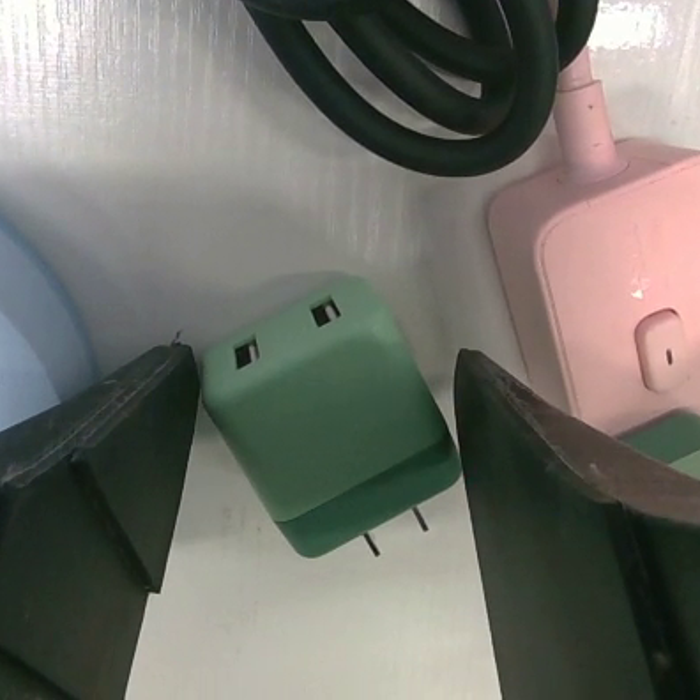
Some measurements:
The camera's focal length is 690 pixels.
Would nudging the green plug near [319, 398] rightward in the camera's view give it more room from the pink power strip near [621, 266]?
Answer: No
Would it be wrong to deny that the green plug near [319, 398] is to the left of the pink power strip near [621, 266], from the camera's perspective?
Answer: Yes
